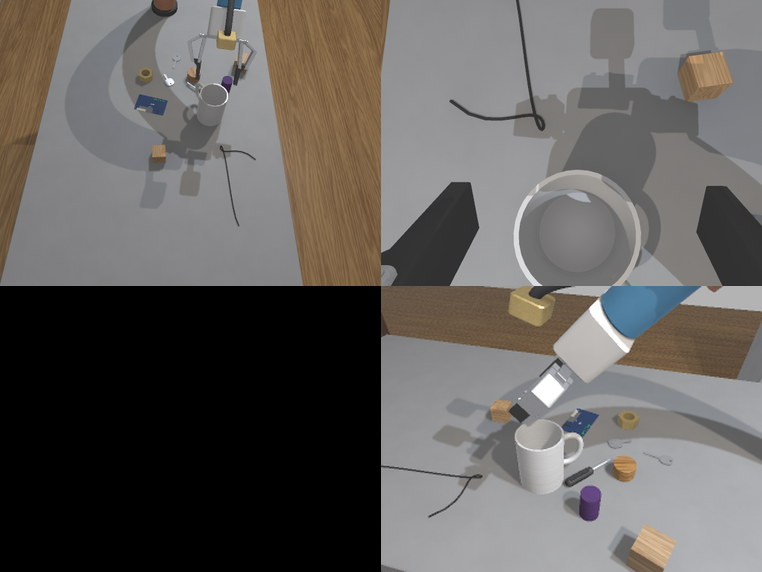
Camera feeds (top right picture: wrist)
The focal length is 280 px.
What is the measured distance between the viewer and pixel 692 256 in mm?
250

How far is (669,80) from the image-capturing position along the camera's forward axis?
0.301 metres

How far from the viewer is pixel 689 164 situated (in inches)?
10.79

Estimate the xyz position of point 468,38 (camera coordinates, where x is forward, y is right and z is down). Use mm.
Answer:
(320, -114, -116)

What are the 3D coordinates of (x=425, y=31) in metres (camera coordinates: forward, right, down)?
(0.323, -0.162, -0.125)

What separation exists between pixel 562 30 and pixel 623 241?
235 mm

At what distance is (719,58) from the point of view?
268mm

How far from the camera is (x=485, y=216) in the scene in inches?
10.40

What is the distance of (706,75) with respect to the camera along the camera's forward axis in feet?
0.865

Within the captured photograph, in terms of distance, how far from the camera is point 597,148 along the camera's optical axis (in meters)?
0.281

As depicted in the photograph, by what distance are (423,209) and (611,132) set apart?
192mm

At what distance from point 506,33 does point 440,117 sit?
0.117m

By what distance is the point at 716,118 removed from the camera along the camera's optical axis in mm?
287

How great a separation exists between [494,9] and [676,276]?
337mm

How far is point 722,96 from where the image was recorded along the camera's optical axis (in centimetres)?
29.4

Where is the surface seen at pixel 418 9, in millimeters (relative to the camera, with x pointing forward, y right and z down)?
(332, -175, -153)
